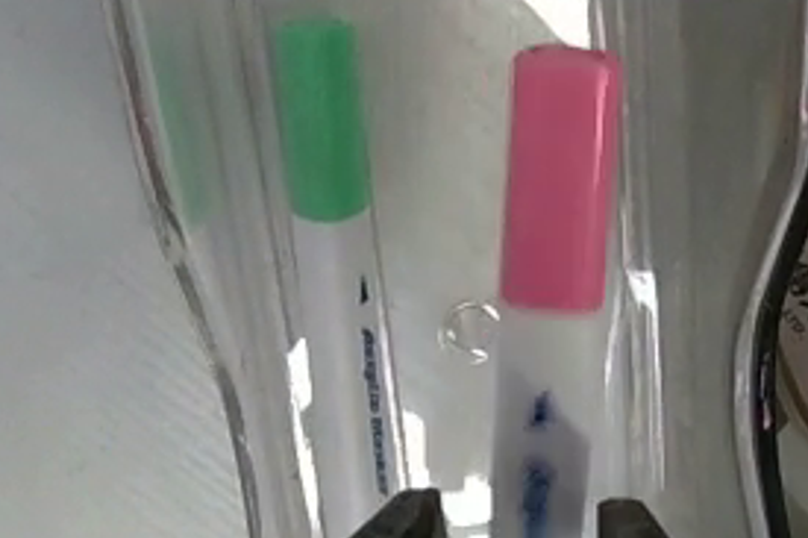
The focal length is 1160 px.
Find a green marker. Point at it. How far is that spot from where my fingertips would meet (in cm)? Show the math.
Where the fingertips would meet: pixel (518, 520), depth ≈ 14.9 cm
Green marker: pixel (333, 266), depth ≈ 20.1 cm
Forward = object depth − fingertip depth = 20.1 − 14.9 = 5.2 cm
Right of the fingertips ≈ -3.4 cm
Down from the fingertips ≈ -3.8 cm
Straight-line distance = √(forward² + right² + down²) = √(5.2² + (-3.4)² + (-3.8)²) = 7.3 cm
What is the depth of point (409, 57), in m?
0.19
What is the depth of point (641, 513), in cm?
13.5
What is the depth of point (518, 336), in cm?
14.5
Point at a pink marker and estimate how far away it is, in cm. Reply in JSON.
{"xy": [539, 439], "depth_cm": 14.7}
